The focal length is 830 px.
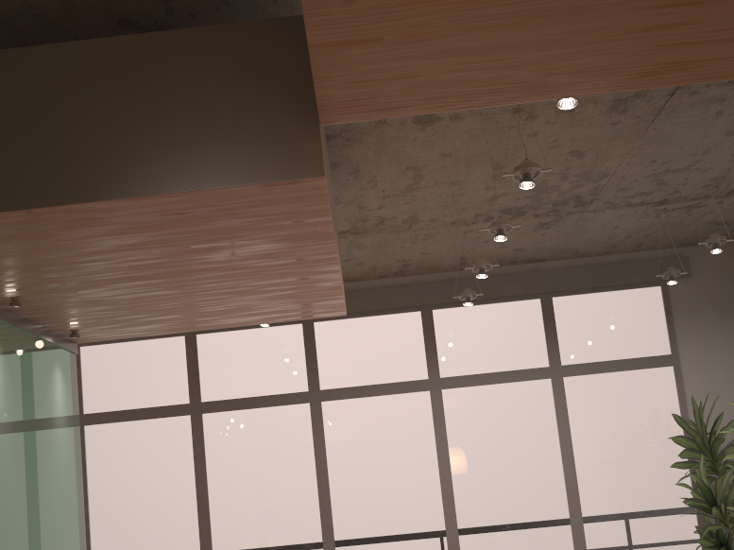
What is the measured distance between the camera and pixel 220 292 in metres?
4.04

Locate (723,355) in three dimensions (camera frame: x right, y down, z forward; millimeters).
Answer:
(2971, 680, 7045)

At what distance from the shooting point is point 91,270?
3.48 meters

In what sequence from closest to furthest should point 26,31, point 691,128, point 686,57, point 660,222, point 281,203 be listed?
point 686,57 → point 281,203 → point 26,31 → point 691,128 → point 660,222

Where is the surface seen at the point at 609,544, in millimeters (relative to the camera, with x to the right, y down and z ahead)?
(1978, 2188, 6648)

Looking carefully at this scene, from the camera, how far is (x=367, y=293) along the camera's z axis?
7.16 m

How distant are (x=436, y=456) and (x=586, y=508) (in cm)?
128

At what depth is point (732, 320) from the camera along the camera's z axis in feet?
23.4

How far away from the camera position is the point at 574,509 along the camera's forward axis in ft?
22.0

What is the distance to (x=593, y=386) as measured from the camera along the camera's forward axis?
6.98 metres

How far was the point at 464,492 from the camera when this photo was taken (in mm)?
6763

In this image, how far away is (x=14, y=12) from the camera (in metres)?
3.06

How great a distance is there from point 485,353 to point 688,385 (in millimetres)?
1695

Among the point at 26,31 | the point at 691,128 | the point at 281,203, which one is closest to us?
the point at 281,203

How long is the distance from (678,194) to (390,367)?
2603 mm

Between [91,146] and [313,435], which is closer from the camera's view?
[91,146]

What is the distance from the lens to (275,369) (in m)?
7.04

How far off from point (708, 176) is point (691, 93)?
1403mm

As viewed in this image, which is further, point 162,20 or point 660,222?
point 660,222

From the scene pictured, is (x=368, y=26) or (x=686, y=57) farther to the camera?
(x=686, y=57)

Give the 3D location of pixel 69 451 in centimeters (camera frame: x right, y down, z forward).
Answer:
(-164, 96, 446)

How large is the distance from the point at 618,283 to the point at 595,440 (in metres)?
1.34

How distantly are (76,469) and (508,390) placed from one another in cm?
374
